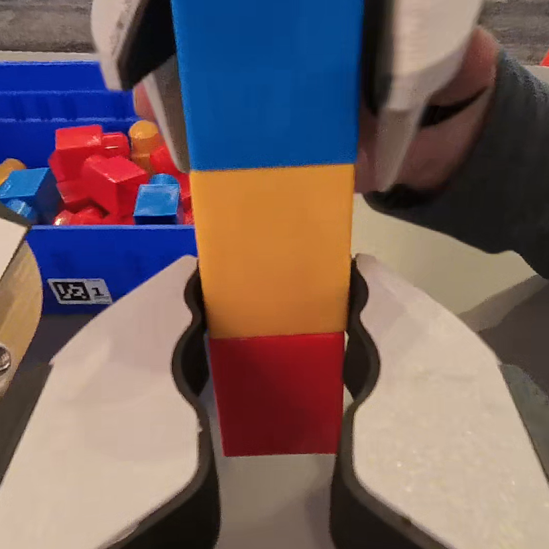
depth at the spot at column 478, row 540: 6.3 cm
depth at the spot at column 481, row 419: 8.0 cm
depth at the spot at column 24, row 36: 238.0 cm
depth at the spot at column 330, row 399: 12.7 cm
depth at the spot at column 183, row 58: 9.0 cm
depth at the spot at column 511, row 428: 7.8 cm
